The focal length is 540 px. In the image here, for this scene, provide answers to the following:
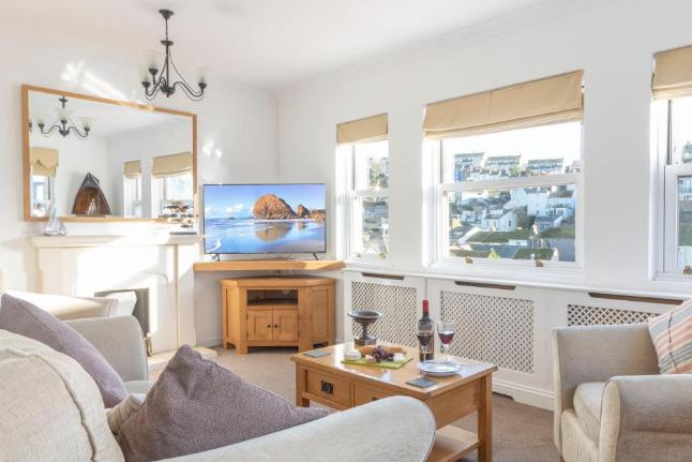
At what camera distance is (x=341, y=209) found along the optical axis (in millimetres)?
4915

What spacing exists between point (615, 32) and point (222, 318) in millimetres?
3920

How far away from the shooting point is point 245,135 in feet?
17.2

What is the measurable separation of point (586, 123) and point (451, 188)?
3.76ft

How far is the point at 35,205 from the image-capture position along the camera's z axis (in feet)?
13.3

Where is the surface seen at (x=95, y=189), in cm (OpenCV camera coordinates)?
(-188, -31, 435)

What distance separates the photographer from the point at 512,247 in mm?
3599

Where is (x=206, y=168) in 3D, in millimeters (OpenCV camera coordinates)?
(-1224, -550, 4977)

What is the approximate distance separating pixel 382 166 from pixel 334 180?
52cm

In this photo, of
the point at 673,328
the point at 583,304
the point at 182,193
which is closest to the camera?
the point at 673,328

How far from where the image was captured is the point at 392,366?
7.94ft

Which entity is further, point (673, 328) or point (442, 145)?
point (442, 145)

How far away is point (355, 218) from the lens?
488cm

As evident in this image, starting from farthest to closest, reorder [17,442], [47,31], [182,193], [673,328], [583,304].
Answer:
[182,193]
[47,31]
[583,304]
[673,328]
[17,442]

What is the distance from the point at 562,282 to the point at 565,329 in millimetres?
1108

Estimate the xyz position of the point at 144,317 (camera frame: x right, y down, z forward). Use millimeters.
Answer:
(-1612, 706, 4549)

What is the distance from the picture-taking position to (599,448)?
1.60 meters

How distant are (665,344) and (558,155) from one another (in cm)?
171

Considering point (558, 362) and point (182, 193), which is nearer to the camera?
point (558, 362)

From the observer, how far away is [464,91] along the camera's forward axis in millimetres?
3753

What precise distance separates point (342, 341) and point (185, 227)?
1679mm

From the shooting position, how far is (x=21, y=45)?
402 centimetres
